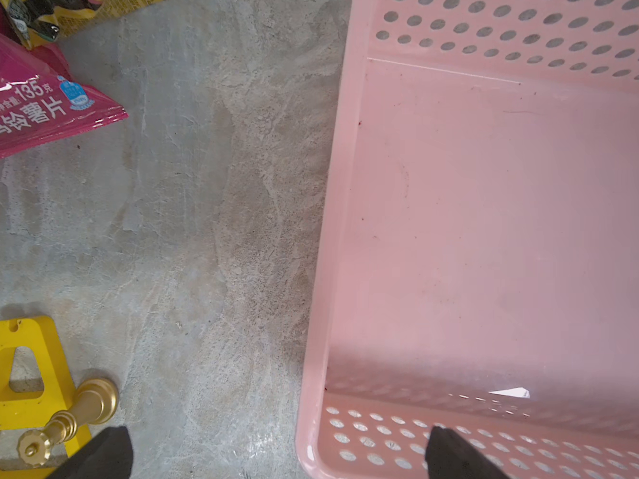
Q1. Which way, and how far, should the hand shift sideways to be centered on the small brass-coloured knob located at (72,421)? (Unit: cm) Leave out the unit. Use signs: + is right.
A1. -12.6

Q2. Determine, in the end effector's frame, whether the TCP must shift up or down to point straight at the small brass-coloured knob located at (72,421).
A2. down

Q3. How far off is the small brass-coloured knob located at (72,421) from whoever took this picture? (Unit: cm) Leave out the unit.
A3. 19.4

